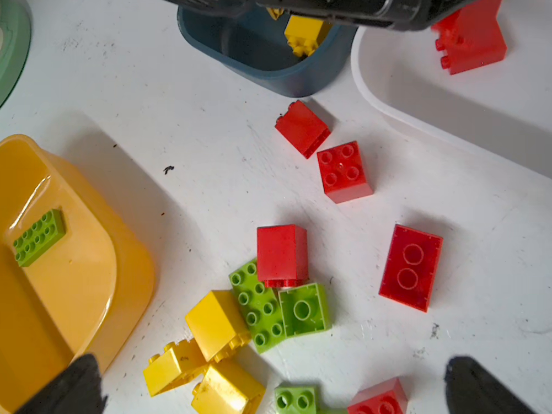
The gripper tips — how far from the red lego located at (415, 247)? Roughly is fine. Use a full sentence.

The separation between the fingertips and the red lego located at (415, 247) measures 19 centimetres.

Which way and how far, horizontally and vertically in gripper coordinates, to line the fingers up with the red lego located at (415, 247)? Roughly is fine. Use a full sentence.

Aligning the claw with the red lego located at (415, 247) in the tool frame takes 10 centimetres right and 8 centimetres down.

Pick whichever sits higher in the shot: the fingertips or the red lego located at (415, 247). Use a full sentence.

The red lego located at (415, 247) is higher in the shot.

